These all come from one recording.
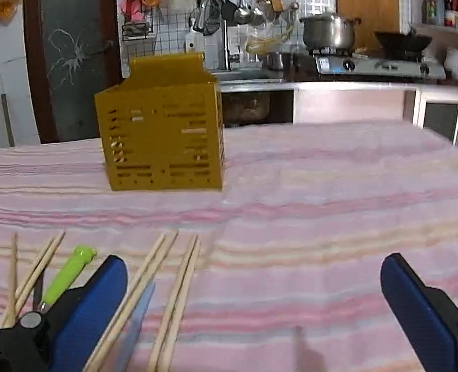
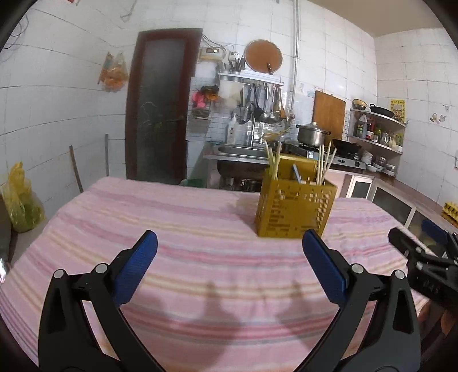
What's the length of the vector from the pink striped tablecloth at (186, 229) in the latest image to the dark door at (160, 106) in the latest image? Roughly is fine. 147 cm
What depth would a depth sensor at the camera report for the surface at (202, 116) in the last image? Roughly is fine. 140 cm
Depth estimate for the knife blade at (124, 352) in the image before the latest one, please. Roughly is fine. 18 cm
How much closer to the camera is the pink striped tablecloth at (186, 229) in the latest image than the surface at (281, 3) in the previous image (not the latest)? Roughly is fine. 105 cm
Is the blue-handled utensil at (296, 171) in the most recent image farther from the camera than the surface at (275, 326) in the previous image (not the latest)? yes
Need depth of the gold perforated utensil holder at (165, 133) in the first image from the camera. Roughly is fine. 35 cm
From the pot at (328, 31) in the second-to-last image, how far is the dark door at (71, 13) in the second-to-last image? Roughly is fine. 139 cm
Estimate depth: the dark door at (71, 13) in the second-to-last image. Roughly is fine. 138 cm
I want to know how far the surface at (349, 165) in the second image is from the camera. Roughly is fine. 125 cm
